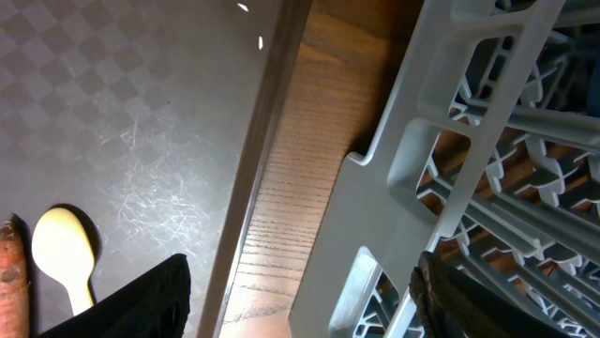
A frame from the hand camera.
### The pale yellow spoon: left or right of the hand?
left

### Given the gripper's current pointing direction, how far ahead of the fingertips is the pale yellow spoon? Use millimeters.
79 mm

